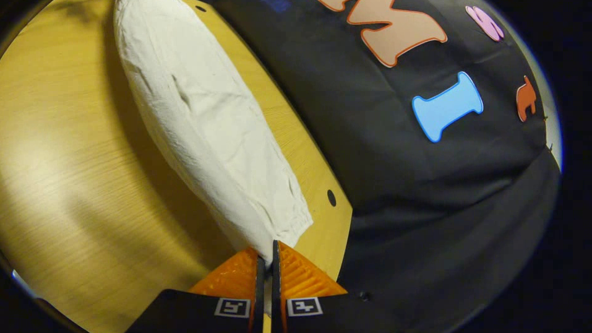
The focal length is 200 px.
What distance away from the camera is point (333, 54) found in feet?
1.612

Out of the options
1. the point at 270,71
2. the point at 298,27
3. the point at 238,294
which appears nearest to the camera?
the point at 238,294

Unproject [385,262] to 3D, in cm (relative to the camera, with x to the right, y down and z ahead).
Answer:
(40.2, 46.4, 69.8)

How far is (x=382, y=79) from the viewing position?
491 millimetres

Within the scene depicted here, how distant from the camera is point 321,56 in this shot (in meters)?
0.503

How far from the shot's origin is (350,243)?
0.833 metres

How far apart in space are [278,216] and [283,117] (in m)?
0.316

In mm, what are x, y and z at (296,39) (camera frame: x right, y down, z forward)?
(19, -443, 496)

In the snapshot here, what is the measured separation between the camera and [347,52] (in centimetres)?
47.7

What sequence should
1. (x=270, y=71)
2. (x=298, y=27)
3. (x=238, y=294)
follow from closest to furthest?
(x=238, y=294)
(x=298, y=27)
(x=270, y=71)

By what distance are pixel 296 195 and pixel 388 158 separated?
395 millimetres

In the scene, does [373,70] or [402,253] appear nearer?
[373,70]

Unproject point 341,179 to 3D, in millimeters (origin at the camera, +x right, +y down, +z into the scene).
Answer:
(167, 55, 712)

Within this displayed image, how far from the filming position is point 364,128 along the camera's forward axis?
1.944ft

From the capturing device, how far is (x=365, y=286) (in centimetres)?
64.6

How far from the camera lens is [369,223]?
76.1 centimetres

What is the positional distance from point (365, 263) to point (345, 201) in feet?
1.161

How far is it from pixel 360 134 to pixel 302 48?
354 millimetres

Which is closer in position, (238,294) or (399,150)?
(238,294)

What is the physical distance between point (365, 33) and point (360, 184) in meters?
0.569

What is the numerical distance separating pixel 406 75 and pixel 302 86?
1.094 ft

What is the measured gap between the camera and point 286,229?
31.4cm

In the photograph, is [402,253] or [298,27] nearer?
[298,27]
